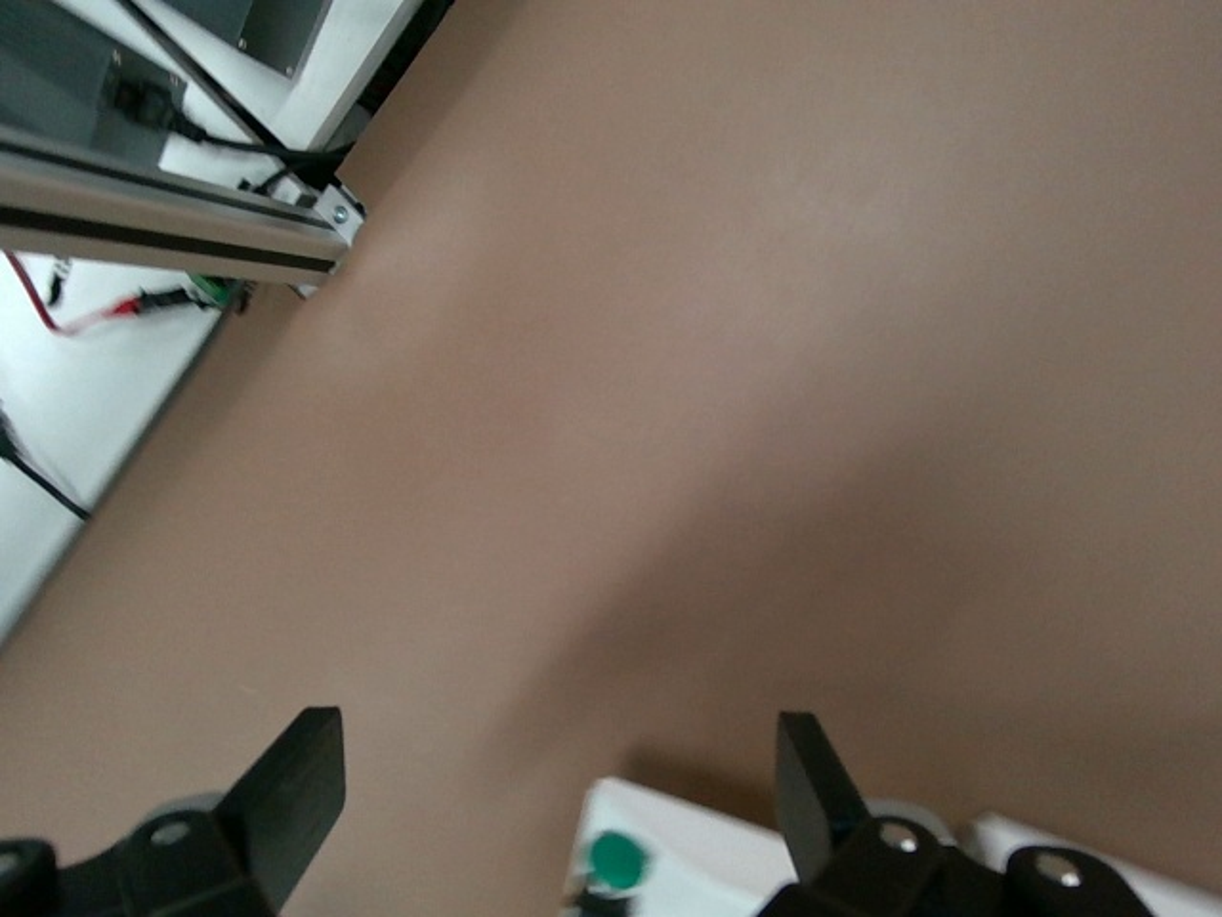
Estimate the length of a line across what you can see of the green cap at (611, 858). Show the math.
Physical size ≈ 3.5 cm
Opposite edges: (590, 847), (643, 874)
Size in the image = sqrt((643 - 590)^2 + (874 - 847)^2) = 59 px
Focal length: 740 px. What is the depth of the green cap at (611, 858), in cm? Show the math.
Distance from the camera = focal length * physical size / size in the image = 740 * 3.5 / 59 = 43.9 cm
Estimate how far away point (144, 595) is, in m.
0.605
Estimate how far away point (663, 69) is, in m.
0.446
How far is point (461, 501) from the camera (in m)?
0.521
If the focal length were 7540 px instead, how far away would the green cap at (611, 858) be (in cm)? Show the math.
Distance from the camera = focal length * physical size / size in the image = 7540 * 3.5 / 59 = 447.3 cm
